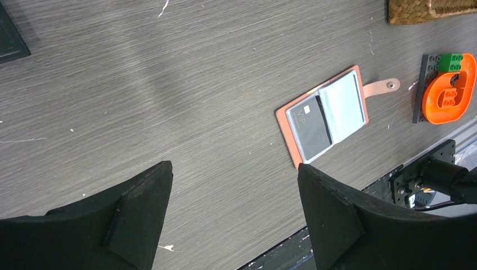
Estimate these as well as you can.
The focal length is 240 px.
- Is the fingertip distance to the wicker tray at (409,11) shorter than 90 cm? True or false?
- True.
